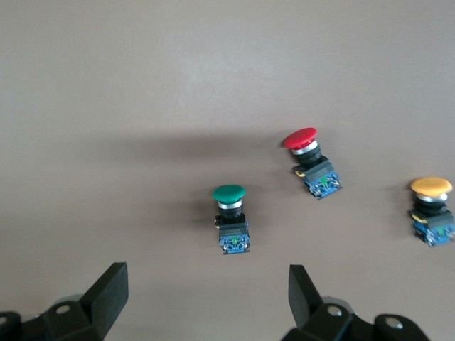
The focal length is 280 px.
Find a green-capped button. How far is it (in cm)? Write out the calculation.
Pixel: (228, 195)
Edge pixels: (212, 194), (244, 194)
Size in pixels = 244 - 212 = 32 px
Real size ≈ 3.8 cm
Distance = focal length * real size / size in pixels = 280 * 3.8 / 32 = 33.2 cm
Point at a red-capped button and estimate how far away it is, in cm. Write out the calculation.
Pixel: (301, 138)
Edge pixels: (285, 146), (317, 131)
Size in pixels = sqrt((317 - 285)^2 + (146 - 131)^2) = 35 px
Real size ≈ 3.8 cm
Distance = focal length * real size / size in pixels = 280 * 3.8 / 35 = 30.4 cm
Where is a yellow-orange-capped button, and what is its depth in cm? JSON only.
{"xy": [429, 186], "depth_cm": 32.8}
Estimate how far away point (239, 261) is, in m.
0.364
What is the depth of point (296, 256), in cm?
36.5
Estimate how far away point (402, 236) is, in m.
0.365
